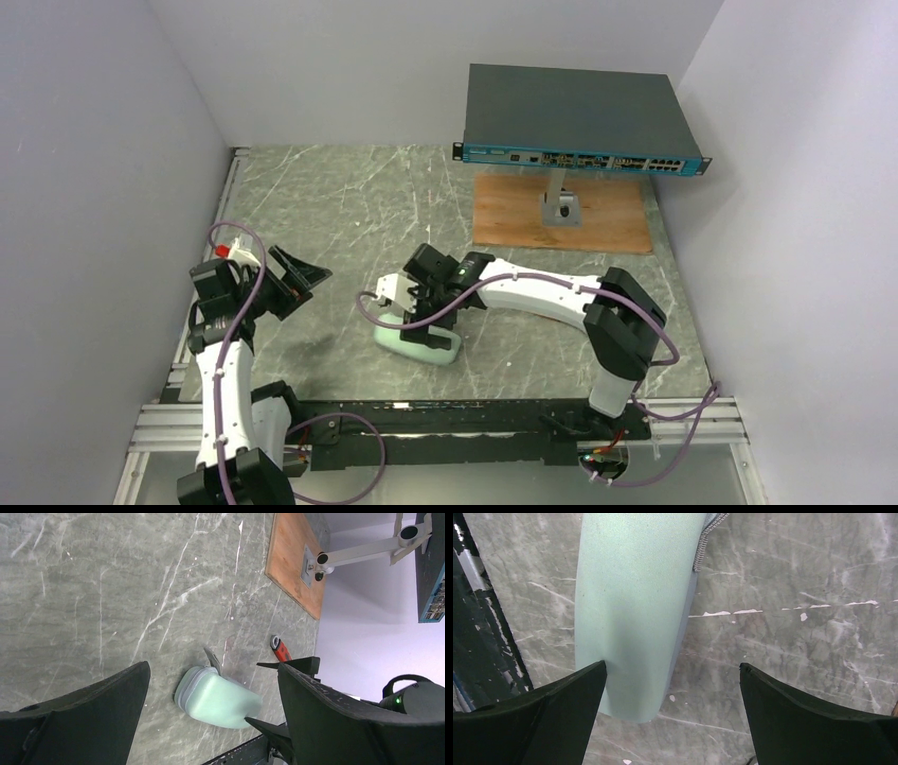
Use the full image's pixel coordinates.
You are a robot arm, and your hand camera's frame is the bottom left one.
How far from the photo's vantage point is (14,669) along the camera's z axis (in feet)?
0.59

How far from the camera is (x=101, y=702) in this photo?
0.300 feet

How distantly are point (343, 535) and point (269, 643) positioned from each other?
0.62m

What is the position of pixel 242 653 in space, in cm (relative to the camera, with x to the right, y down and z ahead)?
(4.1, 2.6, 44.9)

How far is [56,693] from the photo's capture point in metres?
0.20

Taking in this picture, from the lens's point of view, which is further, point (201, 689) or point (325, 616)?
point (325, 616)

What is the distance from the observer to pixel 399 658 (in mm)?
735

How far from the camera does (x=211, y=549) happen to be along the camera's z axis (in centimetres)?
34.7

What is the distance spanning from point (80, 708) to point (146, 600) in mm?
207

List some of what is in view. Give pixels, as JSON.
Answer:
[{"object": "case", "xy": [213, 665]}]

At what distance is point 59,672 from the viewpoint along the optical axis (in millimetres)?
203

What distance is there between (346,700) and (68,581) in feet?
0.76

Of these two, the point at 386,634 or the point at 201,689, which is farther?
the point at 386,634

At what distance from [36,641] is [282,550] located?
49.0 centimetres

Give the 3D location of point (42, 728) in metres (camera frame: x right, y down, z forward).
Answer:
(-0.049, 0.024, 0.061)

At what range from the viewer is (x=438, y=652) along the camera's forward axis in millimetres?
681

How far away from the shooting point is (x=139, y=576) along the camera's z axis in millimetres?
256

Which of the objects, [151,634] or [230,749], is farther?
[230,749]
